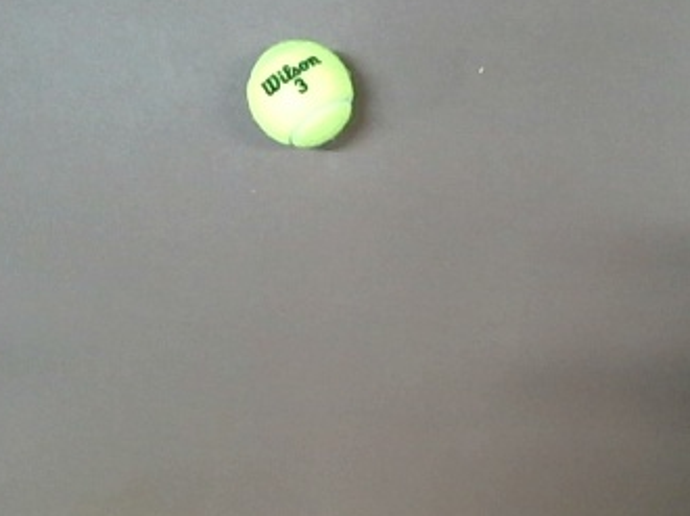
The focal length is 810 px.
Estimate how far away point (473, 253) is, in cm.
59.7
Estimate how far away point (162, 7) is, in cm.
56.2
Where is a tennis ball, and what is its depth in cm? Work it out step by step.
Location: (302, 92)
Opposite edges: (300, 40), (300, 147)
Span in the image = 147 - 40 = 107 px
Real span ≈ 6.7 cm
Depth = focal length * real span / span in the image = 810 * 6.7 / 107 = 50.7 cm
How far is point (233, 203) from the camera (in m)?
0.593
